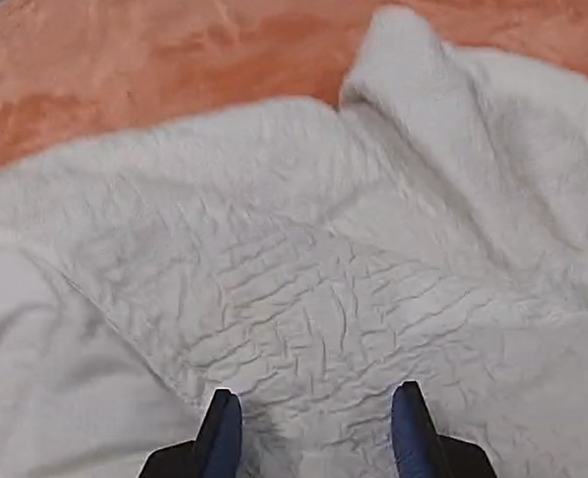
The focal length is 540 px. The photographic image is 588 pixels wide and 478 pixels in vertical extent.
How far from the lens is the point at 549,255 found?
0.534 feet

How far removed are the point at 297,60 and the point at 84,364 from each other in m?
0.252

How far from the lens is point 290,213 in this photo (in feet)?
0.613

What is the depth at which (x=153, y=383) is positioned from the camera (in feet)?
0.456

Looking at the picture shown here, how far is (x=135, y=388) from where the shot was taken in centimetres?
13.7

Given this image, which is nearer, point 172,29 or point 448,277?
point 448,277

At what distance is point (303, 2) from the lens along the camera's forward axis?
0.395 m

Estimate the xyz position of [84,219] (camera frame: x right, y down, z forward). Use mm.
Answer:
(-73, -7, 177)

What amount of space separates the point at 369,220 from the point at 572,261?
0.232ft

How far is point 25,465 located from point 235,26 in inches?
13.23

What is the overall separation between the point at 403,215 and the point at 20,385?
134 millimetres

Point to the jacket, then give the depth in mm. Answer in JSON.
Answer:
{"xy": [227, 290], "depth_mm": 158}

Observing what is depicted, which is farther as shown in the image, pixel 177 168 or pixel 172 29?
pixel 172 29

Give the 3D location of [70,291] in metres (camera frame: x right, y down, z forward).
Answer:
(-0.070, 0.016, 0.157)

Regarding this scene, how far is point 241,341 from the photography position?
0.485ft

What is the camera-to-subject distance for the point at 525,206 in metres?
0.176

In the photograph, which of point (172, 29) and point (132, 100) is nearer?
point (132, 100)

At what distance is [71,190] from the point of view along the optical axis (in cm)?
18.8
